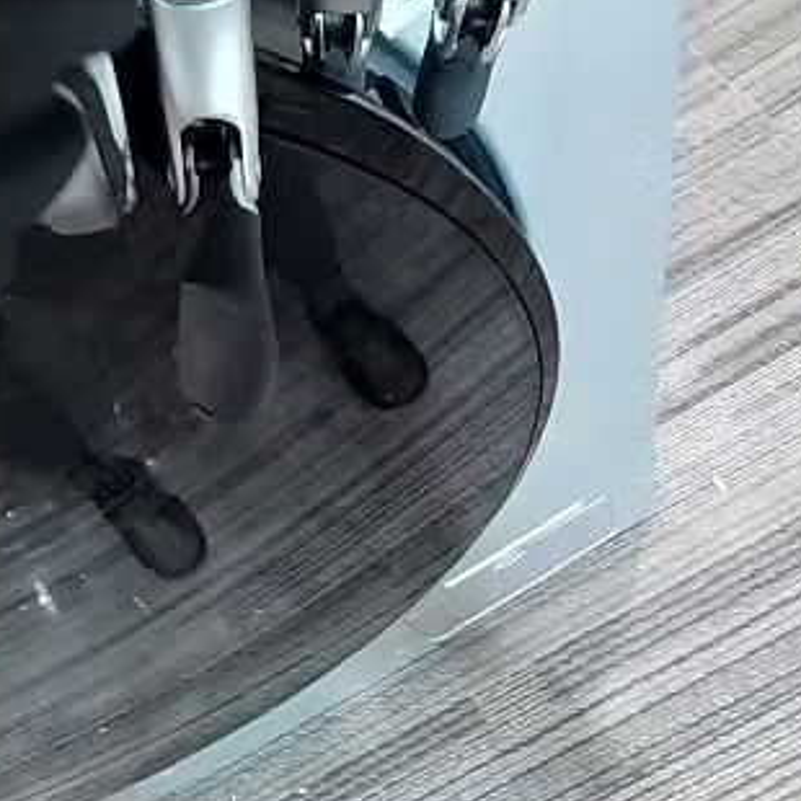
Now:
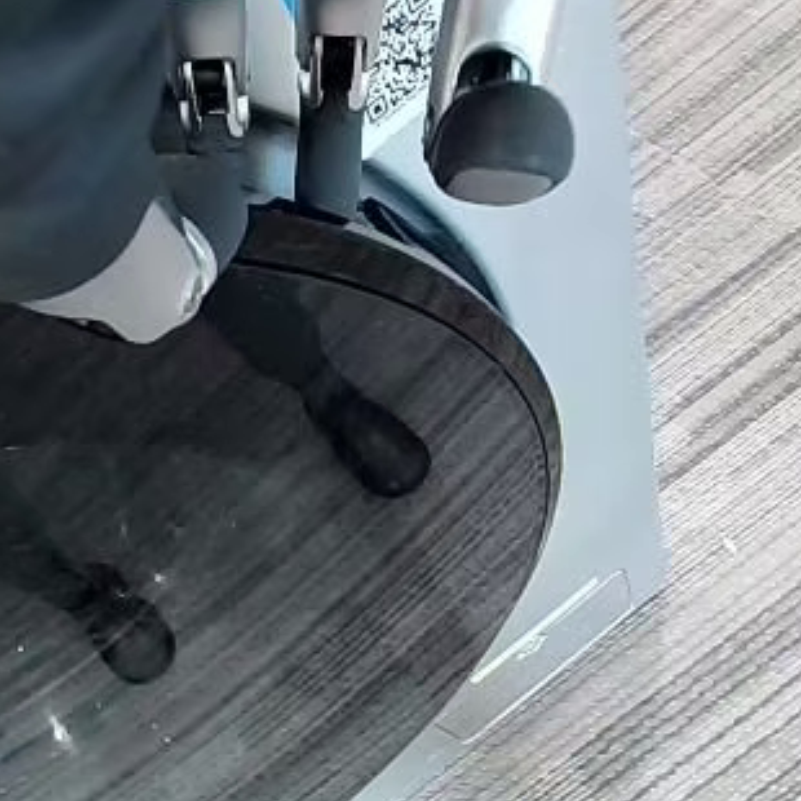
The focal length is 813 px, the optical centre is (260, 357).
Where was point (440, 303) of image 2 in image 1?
[460, 206]
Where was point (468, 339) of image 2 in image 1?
[484, 249]
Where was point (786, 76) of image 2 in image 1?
out of view
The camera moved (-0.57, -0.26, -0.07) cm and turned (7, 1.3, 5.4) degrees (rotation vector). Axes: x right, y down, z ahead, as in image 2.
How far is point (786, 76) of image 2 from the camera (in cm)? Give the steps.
Match in image 1: out of view, so can't triangulate
Depth ≈ 70.3 cm
